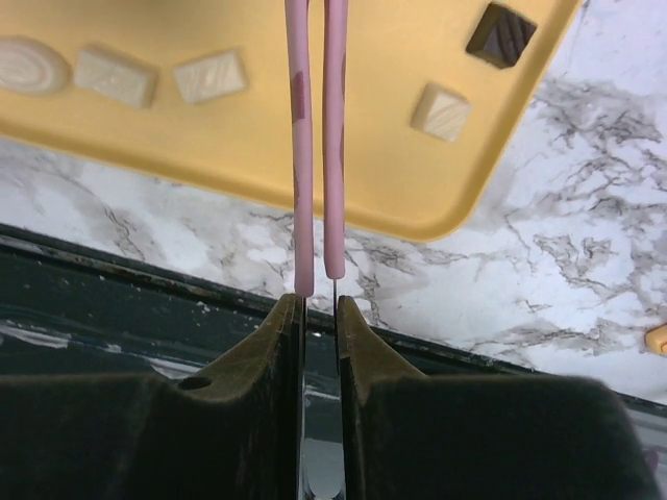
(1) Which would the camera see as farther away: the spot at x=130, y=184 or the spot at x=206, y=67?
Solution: The spot at x=130, y=184.
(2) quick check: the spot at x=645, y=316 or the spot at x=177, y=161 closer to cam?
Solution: The spot at x=177, y=161.
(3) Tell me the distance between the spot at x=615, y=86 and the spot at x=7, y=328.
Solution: 44.2 cm.
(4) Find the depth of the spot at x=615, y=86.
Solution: 25.0 cm.
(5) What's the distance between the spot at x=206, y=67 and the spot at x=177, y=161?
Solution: 6.1 cm.
